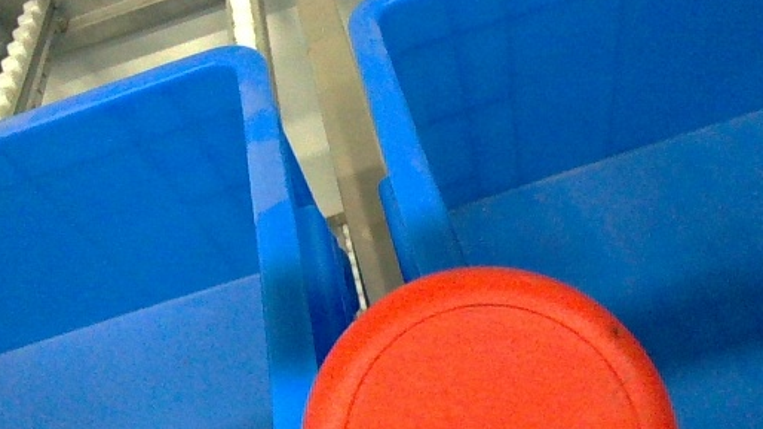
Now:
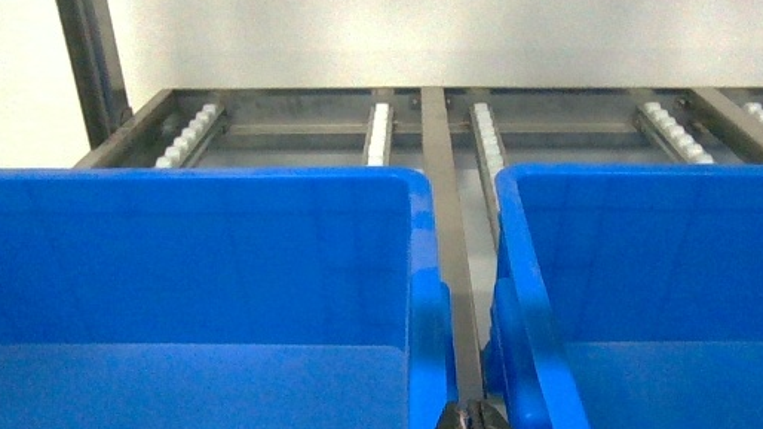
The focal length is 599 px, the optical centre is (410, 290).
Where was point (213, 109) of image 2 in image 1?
[35, 6]
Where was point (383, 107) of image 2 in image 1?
out of view
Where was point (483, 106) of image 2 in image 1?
out of view
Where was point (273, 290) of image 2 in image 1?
[141, 246]
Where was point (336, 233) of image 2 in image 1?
[178, 160]
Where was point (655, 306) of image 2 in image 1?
[602, 118]
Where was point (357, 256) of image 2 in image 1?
[218, 177]
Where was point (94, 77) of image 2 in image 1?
out of view
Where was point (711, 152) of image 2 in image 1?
out of view
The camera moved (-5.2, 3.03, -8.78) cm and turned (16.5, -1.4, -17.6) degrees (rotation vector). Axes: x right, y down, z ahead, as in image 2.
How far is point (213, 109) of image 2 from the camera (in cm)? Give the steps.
Match in image 1: (35, 6)
Lens distortion: small
With the camera's turn undone = (35, 6) rotated by (-16.5, 1.4, 17.6) degrees = (159, 113)
Disparity in x = 159 - 213 = -54 px
Pixels from centre = 159 - 410 = -251 px
Depth = (focal length × move right - pixels from centre × move ahead) / disparity = (599 × (-5.2) - (-251) × (-8.78)) / (-54) = (-3114.8 - 2203.78) / (-54) = -5318.58 / (-54) = 98.5 cm
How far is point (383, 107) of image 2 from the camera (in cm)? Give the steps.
Match in image 1: out of view, so can't triangulate
Depth by eye ≈ 99.9 cm
